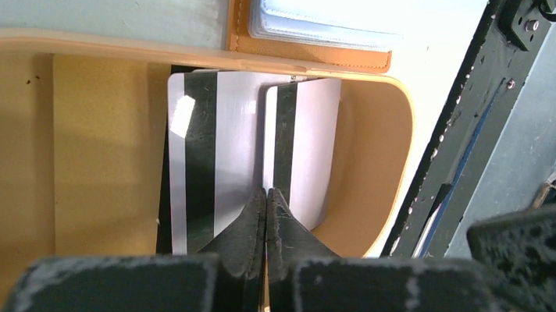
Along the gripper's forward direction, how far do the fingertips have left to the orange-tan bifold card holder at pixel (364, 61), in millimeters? 71 mm
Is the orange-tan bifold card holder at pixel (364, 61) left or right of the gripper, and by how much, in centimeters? right by 5.2 cm
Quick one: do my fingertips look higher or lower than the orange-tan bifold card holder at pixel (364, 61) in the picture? lower
